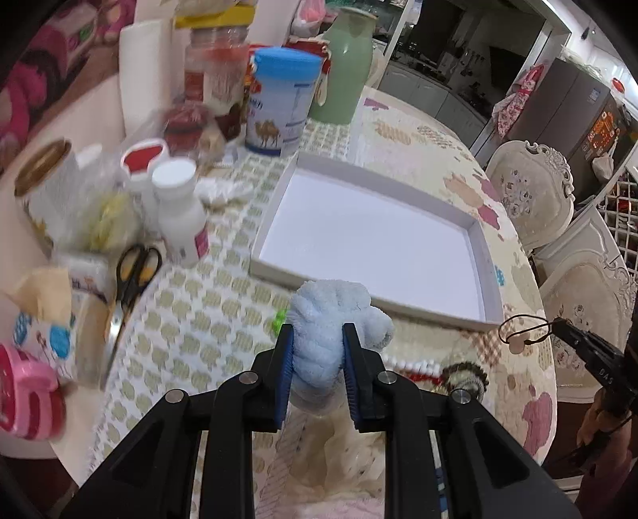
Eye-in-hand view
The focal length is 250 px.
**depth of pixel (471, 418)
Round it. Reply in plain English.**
The range from the camera to pixel (471, 418) is 5 cm.

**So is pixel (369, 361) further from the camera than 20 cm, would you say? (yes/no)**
no

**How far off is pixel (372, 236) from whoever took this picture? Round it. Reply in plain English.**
The range from the camera to pixel (372, 236) is 32 cm.

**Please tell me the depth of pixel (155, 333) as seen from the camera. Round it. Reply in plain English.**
Pixel (155, 333) sits 19 cm from the camera.

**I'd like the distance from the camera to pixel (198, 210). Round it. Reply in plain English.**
The distance from the camera to pixel (198, 210) is 20 cm.

